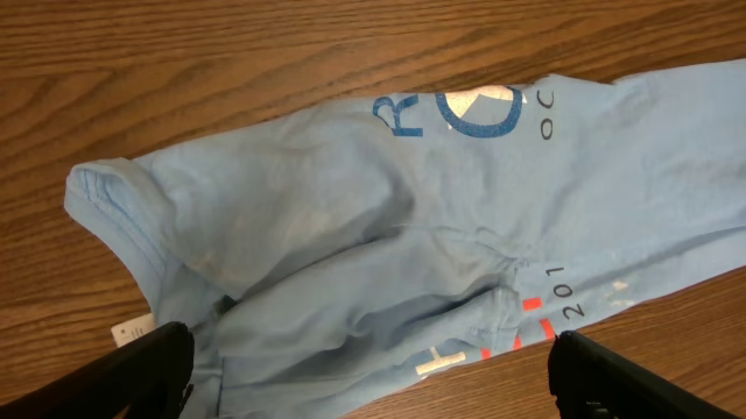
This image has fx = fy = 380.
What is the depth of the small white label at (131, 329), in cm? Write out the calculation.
Actual span ≈ 2.4 cm
Edge pixels: (114, 337), (154, 321)
Apparent span = √((154 − 114)² + (337 − 321)²) = 43 px
Depth = focal length × actual span / apparent span = 380 × 2.4 / 43 = 21.2 cm
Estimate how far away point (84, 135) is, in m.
0.214
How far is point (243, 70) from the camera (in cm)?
22.9
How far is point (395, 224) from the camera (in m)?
0.234
